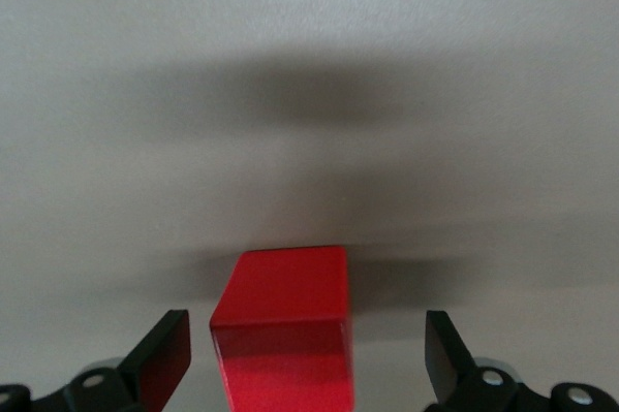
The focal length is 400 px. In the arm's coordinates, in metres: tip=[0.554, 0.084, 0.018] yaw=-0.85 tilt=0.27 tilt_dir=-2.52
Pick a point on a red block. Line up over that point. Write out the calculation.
Red block: pixel (285, 329)
Spot straight below the gripper: (308, 320)
Gap right in the picture ≈ -0.005 m
Gap up in the picture ≈ 0.020 m (as if seen from straight overhead; perspective puts the point's pixel below the landing spot)
Picture right, in the arm's axes = (cos(yaw), sin(yaw)) = (cos(-0.85), sin(-0.85)) = (0.660, -0.751)
Picture up, in the arm's axes = (-sin(yaw), cos(yaw)) = (0.751, 0.660)
Move = gap right × picture right + gap up × picture up = -0.005 × (0.660, -0.751) + 0.020 × (0.751, 0.660) = (0.012, 0.017) m
New position = tip + move = (0.554, 0.084) + (0.012, 0.017) = (0.566, 0.101) m
Length of the move = √(0.012² + 0.017²) = 0.021 m
Lined up already (within 0.02 m)? 0.021 ≥ 0.02, so no
